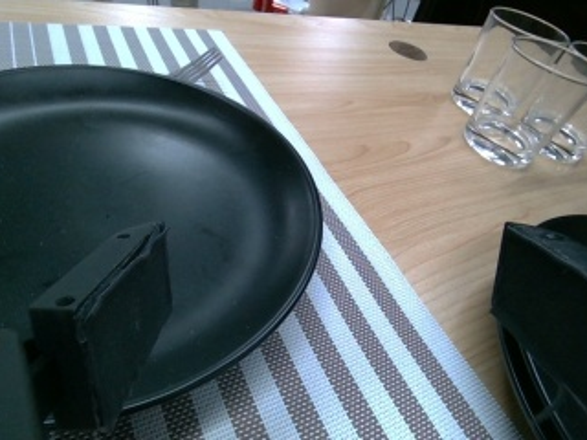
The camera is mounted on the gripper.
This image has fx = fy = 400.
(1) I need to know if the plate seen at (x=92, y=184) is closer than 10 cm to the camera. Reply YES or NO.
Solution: NO
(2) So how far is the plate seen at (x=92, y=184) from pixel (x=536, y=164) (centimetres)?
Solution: 35.7 cm
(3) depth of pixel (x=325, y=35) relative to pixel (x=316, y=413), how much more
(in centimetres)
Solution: 28.5 cm
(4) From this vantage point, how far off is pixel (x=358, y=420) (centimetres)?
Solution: 16.5 cm
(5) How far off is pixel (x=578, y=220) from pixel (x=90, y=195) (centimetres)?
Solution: 28.0 cm
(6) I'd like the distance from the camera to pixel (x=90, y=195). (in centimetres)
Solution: 20.5 cm
